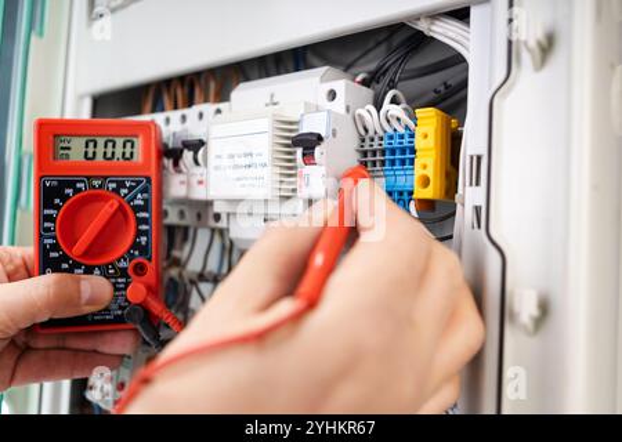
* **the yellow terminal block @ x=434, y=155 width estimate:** 1.9cm
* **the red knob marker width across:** 4.5cm
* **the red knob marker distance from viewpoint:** 46.6cm
